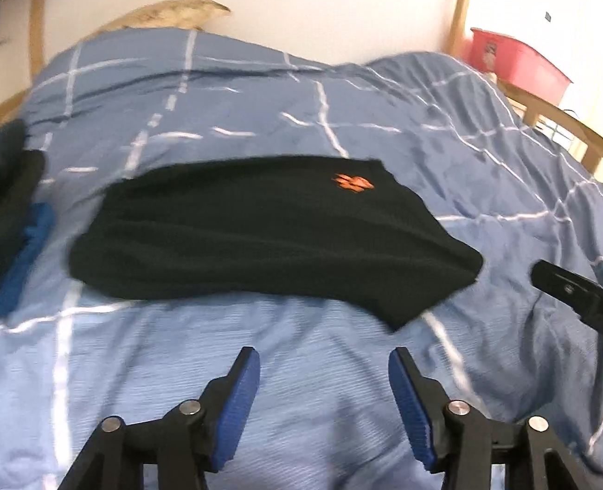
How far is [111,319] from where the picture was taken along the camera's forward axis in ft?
0.572

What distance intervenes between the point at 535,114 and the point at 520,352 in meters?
0.956

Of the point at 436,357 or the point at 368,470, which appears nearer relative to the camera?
the point at 368,470

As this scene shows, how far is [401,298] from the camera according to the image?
188 millimetres

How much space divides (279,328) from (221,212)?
0.118m

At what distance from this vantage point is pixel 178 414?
6.1cm

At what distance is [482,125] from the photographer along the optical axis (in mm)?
584

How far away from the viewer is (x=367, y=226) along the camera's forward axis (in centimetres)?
25.0

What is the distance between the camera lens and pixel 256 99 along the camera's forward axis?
1.535 ft

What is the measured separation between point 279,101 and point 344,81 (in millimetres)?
282

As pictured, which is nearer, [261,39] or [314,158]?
[314,158]

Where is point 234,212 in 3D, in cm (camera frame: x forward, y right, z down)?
(24.9, -6.0, -3.0)

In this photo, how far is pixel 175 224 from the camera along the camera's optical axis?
22.9cm

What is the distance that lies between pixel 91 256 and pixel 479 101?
3.071 ft

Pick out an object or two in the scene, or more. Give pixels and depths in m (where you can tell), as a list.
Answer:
- blue checked duvet (326, 437): 0.124 m
- red bin (517, 61)
- black pants (271, 234): 0.234 m
- wooden bed rail (602, 144)
- pillow (173, 13)

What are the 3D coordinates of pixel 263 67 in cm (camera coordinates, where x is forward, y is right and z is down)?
(73.8, -12.4, -54.1)

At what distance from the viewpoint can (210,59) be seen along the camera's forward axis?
650mm

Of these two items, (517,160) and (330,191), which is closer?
(330,191)
